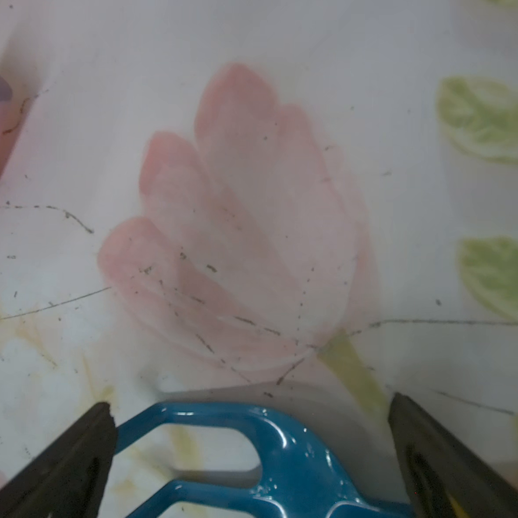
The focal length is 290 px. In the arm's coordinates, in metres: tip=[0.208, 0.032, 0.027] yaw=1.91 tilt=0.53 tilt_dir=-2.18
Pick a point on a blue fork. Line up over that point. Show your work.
Blue fork: pixel (303, 486)
Spot straight below the gripper: (264, 392)
Offset right in the image ~ 0.016 m
Offset up in the image ~ -0.028 m
Image right, in the arm's axes = (cos(yaw), sin(yaw)) = (cos(1.91), sin(1.91)) = (-0.333, 0.943)
Image up, in the arm's axes = (-sin(yaw), cos(yaw)) = (-0.943, -0.333)
Move = offset right * image right + offset up * image up = 0.016 * (-0.333, 0.943) + (-0.028) * (-0.943, -0.333) = (0.021, 0.024) m
Target = tip + move = (0.208, 0.032) + (0.021, 0.024) = (0.229, 0.056) m
Length of the move = sqrt(0.021**2 + 0.024**2) = 0.032 m
Already lined up (within 0.02 m)? 0.032 >= 0.02, so no
